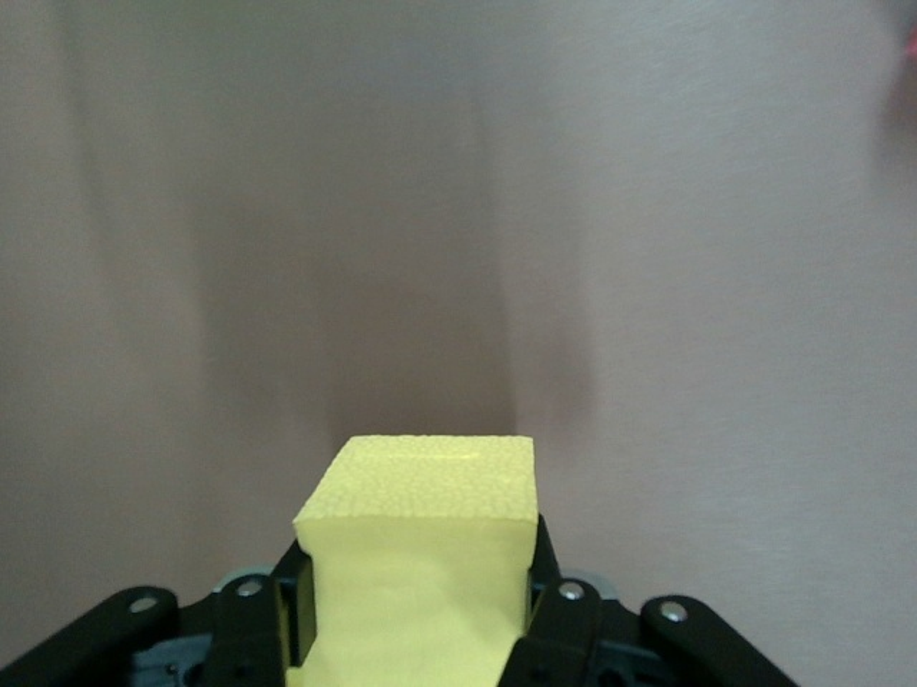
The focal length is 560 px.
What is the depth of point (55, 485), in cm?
23.9
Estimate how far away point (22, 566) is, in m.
0.24
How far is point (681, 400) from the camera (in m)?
0.19
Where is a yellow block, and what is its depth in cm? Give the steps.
Position in the image: (419, 525)
Edges: (314, 561), (530, 561)
Span in the image = 530 - 314 = 216 px
Real span: about 5.0 cm
Distance = focal length * real span / span in the image = 560 * 5.0 / 216 = 13.0 cm
